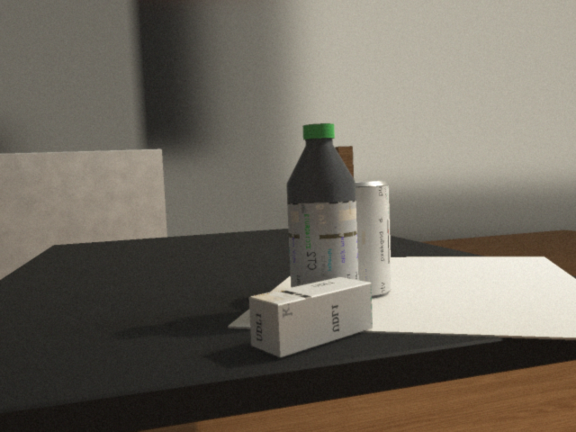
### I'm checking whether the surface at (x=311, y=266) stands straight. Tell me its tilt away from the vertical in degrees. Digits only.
0

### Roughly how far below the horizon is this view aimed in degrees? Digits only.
4

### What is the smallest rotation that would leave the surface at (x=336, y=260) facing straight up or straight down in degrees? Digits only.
90

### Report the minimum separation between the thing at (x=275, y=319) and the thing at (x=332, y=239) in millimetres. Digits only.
6

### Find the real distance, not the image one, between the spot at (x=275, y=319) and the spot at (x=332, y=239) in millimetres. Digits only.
115

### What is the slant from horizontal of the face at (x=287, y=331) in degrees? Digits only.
90

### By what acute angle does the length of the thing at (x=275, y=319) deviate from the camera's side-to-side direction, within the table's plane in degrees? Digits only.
39

